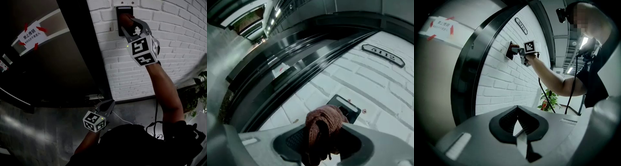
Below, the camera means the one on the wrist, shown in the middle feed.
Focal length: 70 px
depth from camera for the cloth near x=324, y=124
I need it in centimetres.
roughly 6.7 cm
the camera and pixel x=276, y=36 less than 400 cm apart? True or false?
true
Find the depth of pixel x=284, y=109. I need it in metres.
roughly 0.199 m
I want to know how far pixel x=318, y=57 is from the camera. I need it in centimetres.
roughly 25.5 cm
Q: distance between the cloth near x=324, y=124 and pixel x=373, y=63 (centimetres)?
roughly 31.0 cm
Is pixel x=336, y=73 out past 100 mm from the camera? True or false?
true
